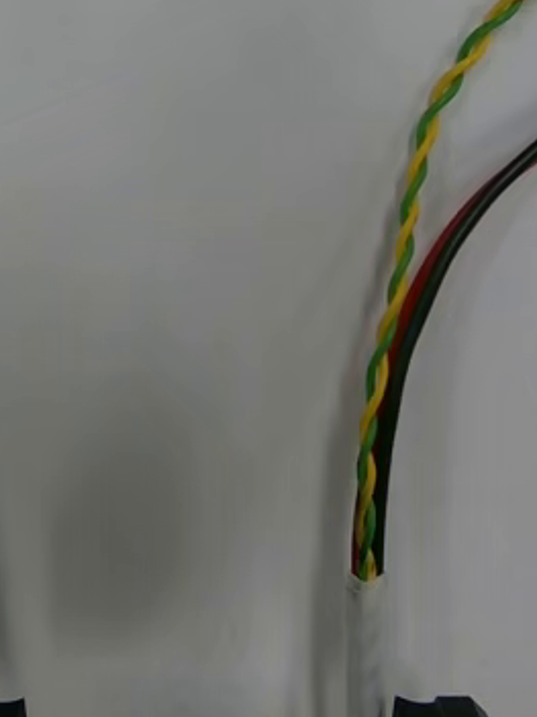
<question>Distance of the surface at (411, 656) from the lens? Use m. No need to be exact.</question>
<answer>0.12 m</answer>
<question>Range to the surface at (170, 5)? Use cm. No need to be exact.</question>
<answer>9 cm</answer>
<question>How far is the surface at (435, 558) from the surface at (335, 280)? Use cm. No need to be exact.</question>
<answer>4 cm</answer>
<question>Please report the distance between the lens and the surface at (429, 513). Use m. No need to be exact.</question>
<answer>0.11 m</answer>
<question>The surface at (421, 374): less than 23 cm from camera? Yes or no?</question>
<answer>yes</answer>
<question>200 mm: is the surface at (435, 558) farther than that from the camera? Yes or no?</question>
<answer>no</answer>
